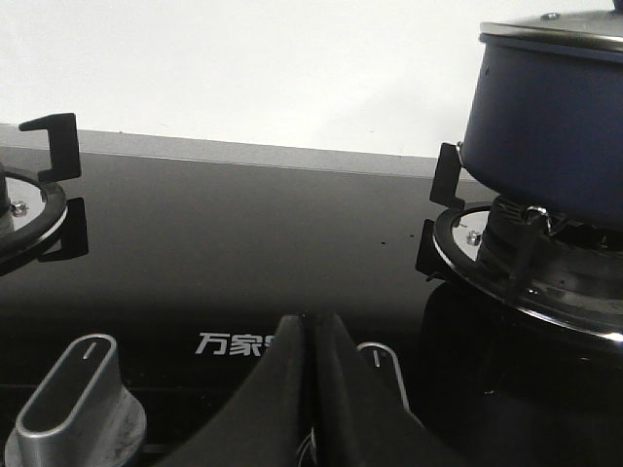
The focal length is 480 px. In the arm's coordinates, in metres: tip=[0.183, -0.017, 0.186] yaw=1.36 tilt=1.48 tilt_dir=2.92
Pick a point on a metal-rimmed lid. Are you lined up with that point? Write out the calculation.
Metal-rimmed lid: at (555, 32)
Spot straight below the gripper: below the image
Gap right in the image: about 0.116 m
Gap up in the image: about 0.160 m
Image right, in the arm's axes = (cos(yaw), sin(yaw)) = (cos(1.36), sin(1.36)) = (0.209, 0.978)
Image up, in the arm's axes = (-sin(yaw), cos(yaw)) = (-0.978, 0.209)
Move = gap right * image right + gap up * image up = 0.116 * (0.209, 0.978) + 0.160 * (-0.978, 0.209) = (-0.132, 0.147) m
Target = tip + move = (0.183, -0.017) + (-0.132, 0.147) = (0.051, 0.130) m
Length of the move = sqrt((-0.132)^2 + 0.147^2) = 0.198 m
Lined up (within 0.02 m)? 0.198 >= 0.02, so no
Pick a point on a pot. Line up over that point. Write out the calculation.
Pot: at (545, 127)
Spot straight below the gripper: below the image
Gap right in the image: about 0.122 m
Gap up in the image: about 0.155 m
Image right, in the arm's axes = (cos(yaw), sin(yaw)) = (cos(1.36), sin(1.36)) = (0.209, 0.978)
Image up, in the arm's axes = (-sin(yaw), cos(yaw)) = (-0.978, 0.209)
Move = gap right * image right + gap up * image up = 0.122 * (0.209, 0.978) + 0.155 * (-0.978, 0.209) = (-0.126, 0.152) m
Target = tip + move = (0.183, -0.017) + (-0.126, 0.152) = (0.057, 0.135) m
Length of the move = sqrt((-0.126)^2 + 0.152^2) = 0.197 m
Lined up to begin with (within 0.02 m)? 0.197 >= 0.02, so no
